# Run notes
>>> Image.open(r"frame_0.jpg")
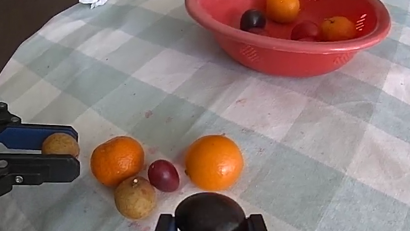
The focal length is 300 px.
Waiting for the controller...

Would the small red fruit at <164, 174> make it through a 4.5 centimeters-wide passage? Yes
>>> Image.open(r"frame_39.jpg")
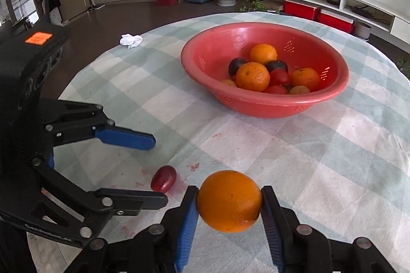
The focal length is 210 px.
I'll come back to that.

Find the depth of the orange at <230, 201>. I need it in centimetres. The orange at <230, 201> is at a depth of 10 centimeters.
